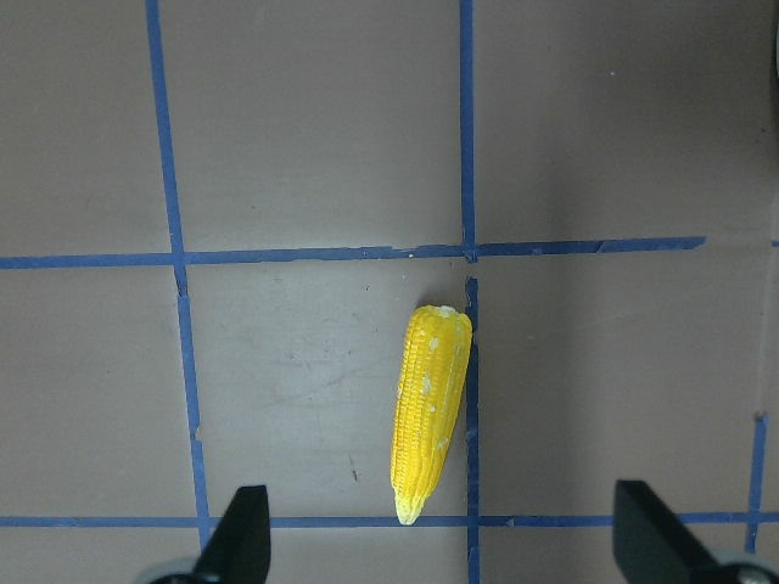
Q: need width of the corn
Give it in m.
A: Roughly 0.047 m
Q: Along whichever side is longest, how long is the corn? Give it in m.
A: Roughly 0.183 m
